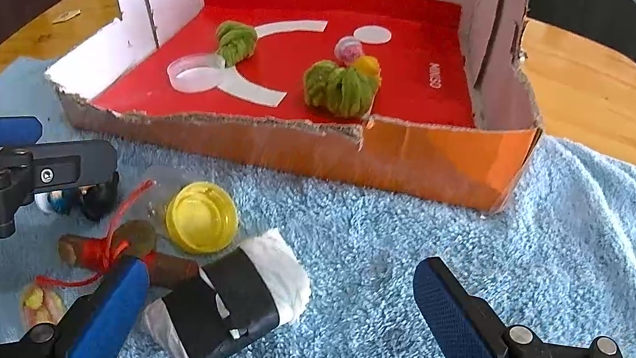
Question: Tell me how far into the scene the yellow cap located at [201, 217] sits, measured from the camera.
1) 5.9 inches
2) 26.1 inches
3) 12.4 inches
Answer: 1

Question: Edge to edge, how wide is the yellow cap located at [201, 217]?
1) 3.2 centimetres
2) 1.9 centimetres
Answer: 1

